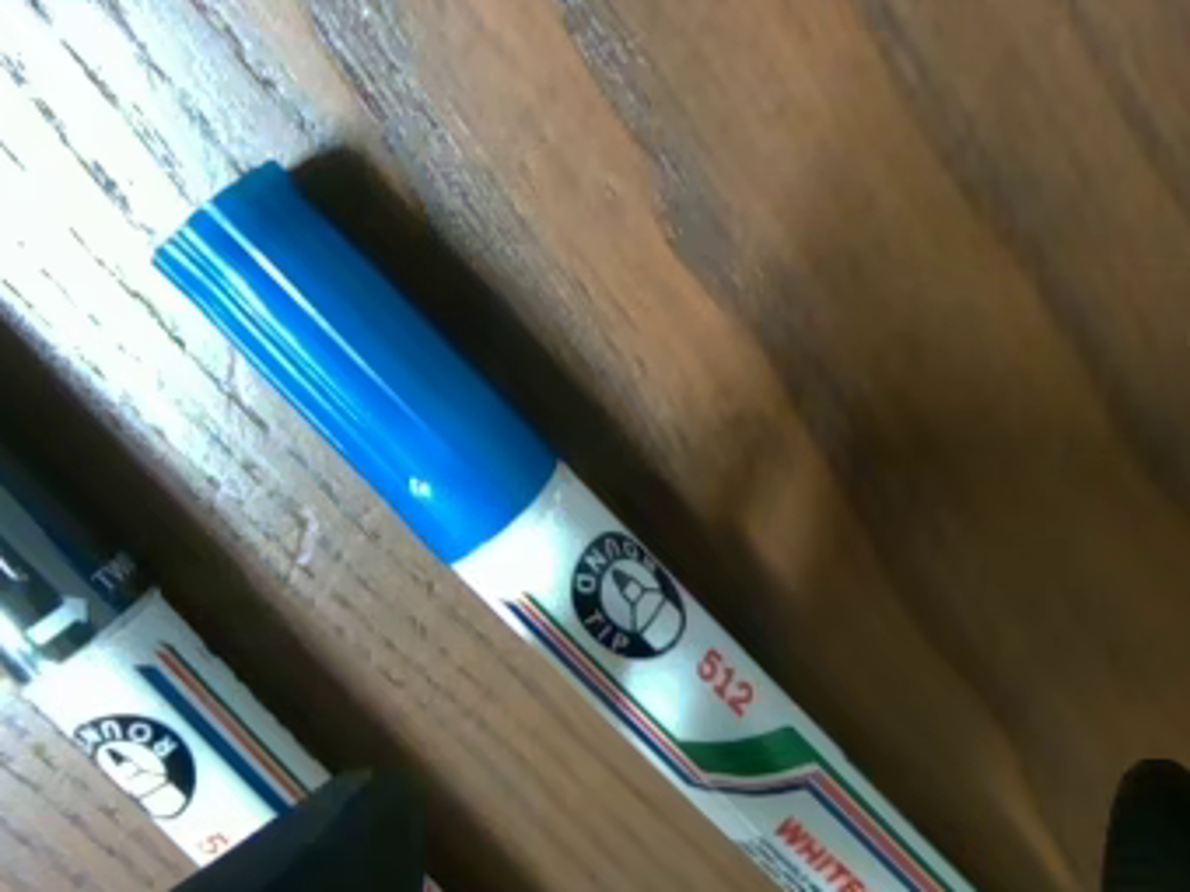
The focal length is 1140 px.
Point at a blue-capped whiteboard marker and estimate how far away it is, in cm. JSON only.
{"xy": [260, 260], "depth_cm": 9.8}
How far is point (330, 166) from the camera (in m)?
0.108
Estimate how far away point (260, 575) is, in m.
0.121
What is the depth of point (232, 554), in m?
0.120
